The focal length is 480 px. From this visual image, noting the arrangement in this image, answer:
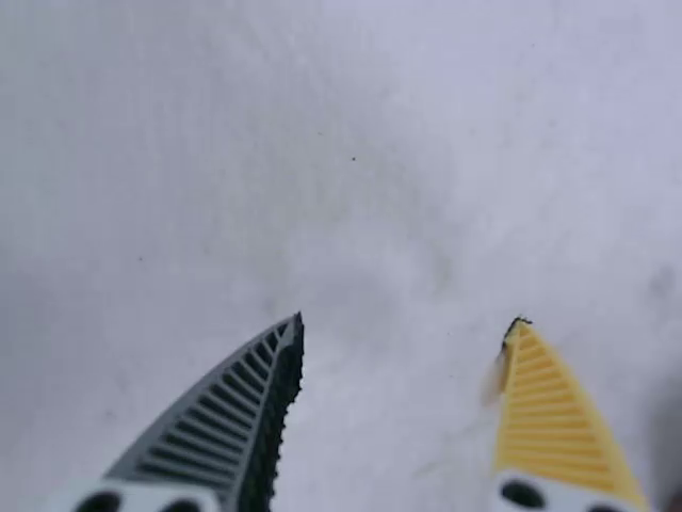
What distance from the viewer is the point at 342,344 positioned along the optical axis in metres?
0.140

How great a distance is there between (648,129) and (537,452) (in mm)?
115

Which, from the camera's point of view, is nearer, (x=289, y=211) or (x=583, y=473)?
(x=583, y=473)

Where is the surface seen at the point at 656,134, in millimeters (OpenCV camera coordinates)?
(98, -38, 149)

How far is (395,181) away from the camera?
139 millimetres

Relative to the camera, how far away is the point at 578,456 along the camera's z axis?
3.20 inches

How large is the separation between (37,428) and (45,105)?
87 millimetres

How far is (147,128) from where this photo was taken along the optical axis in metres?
0.129

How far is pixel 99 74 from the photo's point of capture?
5.01 inches

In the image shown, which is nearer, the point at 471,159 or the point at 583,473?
the point at 583,473

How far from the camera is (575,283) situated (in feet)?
0.489

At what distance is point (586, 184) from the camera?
147 millimetres

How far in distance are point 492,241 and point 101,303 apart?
4.44 inches

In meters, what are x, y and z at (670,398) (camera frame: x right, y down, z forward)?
(0.107, 0.045, 0.156)

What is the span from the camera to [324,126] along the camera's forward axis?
0.442 feet

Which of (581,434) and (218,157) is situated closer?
(581,434)

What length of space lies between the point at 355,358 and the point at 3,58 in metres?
0.124

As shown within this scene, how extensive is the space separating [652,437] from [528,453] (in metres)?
0.101

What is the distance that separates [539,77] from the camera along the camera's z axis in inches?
5.63

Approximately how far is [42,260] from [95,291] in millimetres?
16

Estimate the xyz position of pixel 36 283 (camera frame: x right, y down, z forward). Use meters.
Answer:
(-0.081, 0.007, 0.128)
